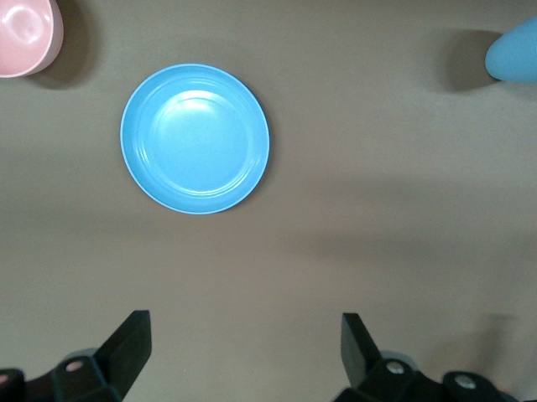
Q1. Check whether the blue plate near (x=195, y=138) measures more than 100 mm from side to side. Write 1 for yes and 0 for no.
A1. 1

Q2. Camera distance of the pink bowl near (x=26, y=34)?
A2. 411 mm

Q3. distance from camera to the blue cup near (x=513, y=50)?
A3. 371 mm

